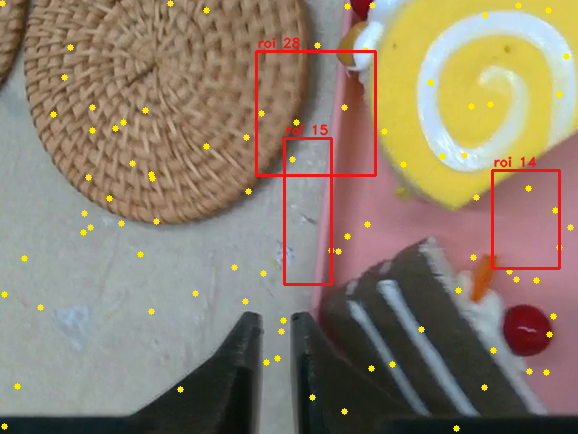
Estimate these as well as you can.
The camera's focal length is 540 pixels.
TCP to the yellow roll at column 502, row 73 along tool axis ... 2.3 centimeters
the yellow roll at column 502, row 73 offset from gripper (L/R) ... 4.9 centimeters right
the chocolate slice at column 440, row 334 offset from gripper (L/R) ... 4.1 centimeters right
